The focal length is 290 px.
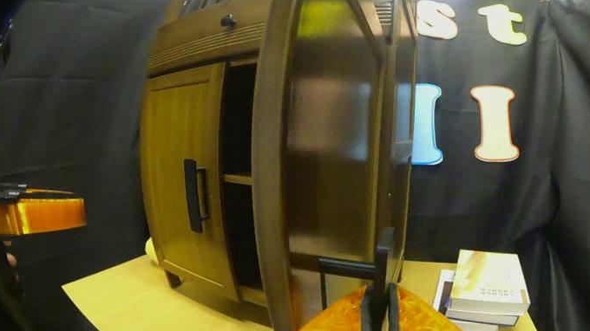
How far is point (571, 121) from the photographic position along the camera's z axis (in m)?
0.56

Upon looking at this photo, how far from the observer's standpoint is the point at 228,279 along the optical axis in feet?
1.72

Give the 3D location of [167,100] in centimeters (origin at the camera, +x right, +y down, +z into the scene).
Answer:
(-27.9, -15.0, 52.7)

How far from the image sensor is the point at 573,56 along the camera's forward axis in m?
0.53

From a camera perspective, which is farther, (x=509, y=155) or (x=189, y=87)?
(x=509, y=155)

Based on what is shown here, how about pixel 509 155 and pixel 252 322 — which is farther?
pixel 509 155

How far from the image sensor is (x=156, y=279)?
0.73 m

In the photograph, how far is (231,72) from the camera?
464 millimetres

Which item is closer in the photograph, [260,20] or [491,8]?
[260,20]

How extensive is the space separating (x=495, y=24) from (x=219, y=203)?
115.3 centimetres

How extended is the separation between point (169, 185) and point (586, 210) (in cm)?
112.5

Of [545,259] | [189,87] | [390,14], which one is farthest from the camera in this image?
[545,259]

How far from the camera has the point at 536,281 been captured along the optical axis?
646 mm

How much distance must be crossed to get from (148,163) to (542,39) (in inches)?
54.10

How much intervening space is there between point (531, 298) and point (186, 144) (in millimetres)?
1223

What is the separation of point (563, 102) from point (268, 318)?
3.920 feet

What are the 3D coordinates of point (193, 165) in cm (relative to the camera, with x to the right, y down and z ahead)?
(-17.9, -0.2, 46.4)

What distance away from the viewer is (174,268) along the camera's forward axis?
617 millimetres

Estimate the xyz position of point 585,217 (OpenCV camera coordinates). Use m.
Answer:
(0.840, 0.181, 0.470)

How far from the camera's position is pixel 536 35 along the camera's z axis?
0.66 metres

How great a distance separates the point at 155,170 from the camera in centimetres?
56.9

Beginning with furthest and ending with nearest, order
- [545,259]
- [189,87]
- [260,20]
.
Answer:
[545,259] > [189,87] > [260,20]

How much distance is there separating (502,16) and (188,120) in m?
1.17
